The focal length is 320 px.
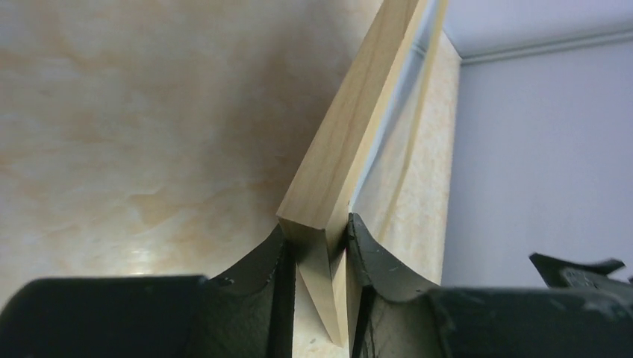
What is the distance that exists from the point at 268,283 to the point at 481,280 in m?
0.93

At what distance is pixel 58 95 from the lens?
0.655 feet

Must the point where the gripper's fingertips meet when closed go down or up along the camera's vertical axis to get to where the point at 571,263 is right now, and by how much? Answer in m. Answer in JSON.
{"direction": "down", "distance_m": 0.106}

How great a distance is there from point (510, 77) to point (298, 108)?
2.469 ft

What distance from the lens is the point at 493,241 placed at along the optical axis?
842mm

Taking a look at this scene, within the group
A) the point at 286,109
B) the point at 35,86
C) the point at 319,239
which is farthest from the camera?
the point at 286,109

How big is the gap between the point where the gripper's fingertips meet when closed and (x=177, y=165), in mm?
168

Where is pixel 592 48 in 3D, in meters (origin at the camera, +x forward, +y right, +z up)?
(0.766, 0.650, 0.315)

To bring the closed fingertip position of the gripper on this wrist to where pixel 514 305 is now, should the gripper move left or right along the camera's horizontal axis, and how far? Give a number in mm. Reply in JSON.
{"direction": "right", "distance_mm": 19}

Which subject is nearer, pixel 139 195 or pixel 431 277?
pixel 139 195

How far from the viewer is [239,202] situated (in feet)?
1.04

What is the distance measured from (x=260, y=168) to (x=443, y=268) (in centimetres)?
75.1

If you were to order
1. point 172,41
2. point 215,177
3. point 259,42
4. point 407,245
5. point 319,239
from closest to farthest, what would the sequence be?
point 319,239 < point 172,41 < point 215,177 < point 259,42 < point 407,245

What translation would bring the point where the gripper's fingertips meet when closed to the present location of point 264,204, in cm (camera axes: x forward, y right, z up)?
(19.4, -6.1, -0.8)

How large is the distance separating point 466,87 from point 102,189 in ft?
3.12

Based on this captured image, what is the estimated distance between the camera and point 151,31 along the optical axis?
0.24 m

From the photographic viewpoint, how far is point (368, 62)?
141 mm

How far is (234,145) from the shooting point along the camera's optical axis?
308mm

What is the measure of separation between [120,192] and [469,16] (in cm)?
82.0

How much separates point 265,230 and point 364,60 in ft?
0.80

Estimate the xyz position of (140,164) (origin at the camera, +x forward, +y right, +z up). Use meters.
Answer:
(0.241, -0.136, 0.011)

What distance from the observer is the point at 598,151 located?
0.73 metres

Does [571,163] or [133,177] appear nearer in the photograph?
[133,177]

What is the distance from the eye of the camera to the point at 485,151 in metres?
0.88

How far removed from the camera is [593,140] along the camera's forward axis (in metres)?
0.74

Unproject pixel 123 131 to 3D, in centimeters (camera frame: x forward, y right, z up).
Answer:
(23.0, -14.3, 3.4)
